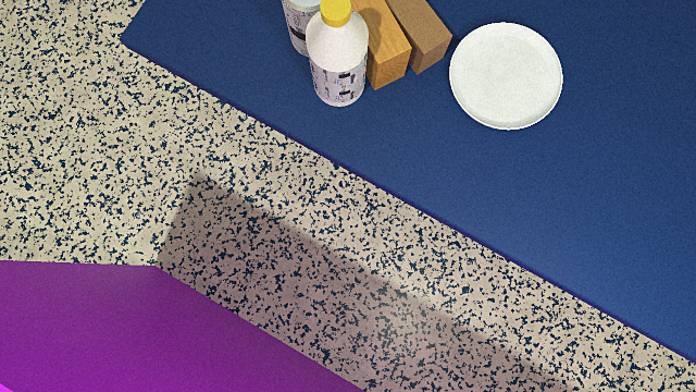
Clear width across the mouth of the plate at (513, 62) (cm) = 14.6
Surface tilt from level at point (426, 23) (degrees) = 0
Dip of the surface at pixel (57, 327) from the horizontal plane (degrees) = 90
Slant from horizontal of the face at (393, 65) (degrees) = 90
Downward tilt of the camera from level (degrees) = 81
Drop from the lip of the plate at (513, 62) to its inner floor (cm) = 0.9
